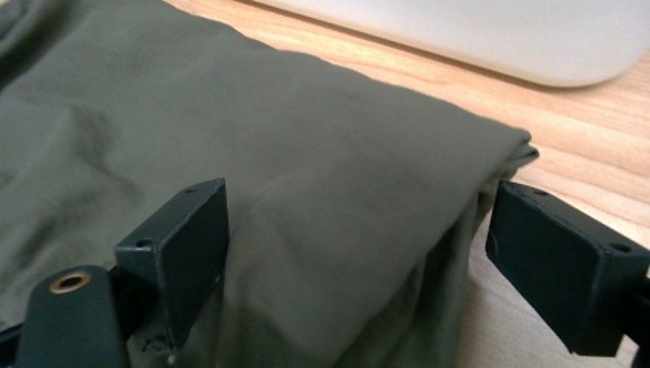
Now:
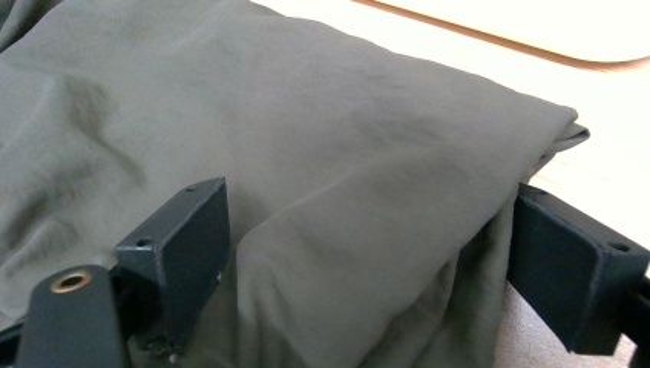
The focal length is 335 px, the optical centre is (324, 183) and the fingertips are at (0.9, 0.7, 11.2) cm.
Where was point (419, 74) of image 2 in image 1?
[394, 97]
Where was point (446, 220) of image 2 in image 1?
[412, 227]
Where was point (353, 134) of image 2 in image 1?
[335, 147]
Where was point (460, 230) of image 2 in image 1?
[424, 237]
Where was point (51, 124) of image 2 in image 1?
[58, 154]
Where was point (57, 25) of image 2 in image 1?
[63, 58]
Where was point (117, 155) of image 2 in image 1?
[119, 181]
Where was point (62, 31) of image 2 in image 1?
[68, 64]
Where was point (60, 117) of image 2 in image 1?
[66, 146]
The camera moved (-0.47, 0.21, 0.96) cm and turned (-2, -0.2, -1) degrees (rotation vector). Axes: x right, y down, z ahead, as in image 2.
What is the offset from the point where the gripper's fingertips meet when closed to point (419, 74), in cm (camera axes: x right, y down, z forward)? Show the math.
In image 1: (394, 97)
Lens distortion: small
Corrected for the turn = (394, 97) rotated by (2, 0.2, 1) degrees = (398, 86)
Disparity in x = 398 − 419 = -21 px
Pixels from centre = 398 − 324 = 74 px
Depth = (focal length × move right − pixels from centre × move ahead) / disparity = (335 × (-0.47) − 74 × 0.96) / (-21) = (-157.45 − 71.04) / (-21) = -228.49 / (-21) = 10.9 cm
Right of the camera = (x − centre x) × depth / focal length = (419 − 324) × 10.9 / 335 = 3.1 cm
Down from the camera = (y − centre y) × depth / focal length = (74 − 183) × 10.9 / 335 = -3.5 cm
From the fingertips = (right, down, depth) − fingertips = (3.1, -3.5, 10.9) − (0.9, 0.7, 11.2) = (2.2, -4.2, -0.3) cm
Between the fingers? no
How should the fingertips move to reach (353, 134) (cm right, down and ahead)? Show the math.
In image 1: (335, 147)
Lens distortion: small
Corrected for the turn = (335, 147) rotated by (2, 0.2, 1) degrees = (337, 135)
Disparity in x = 337 − 353 = -16 px
Pixels from centre = 337 − 324 = 13 px
Depth = (focal length × move right − pixels from centre × move ahead) / disparity = (335 × (-0.47) − 13 × 0.96) / (-16) = (-157.45 − 12.48) / (-16) = -169.93 / (-16) = 10.6 cm
Right of the camera = (x − centre x) × depth / focal length = (353 − 324) × 10.6 / 335 = 0.9 cm
Down from the camera = (y − centre y) × depth / focal length = (134 − 183) × 10.6 / 335 = -1.6 cm
From the fingertips = (right, down, depth) − fingertips = (0.9, -1.6, 10.6) − (0.9, 0.7, 11.2) = (0.0, -2.3, -0.6) cm
Between the fingers? no
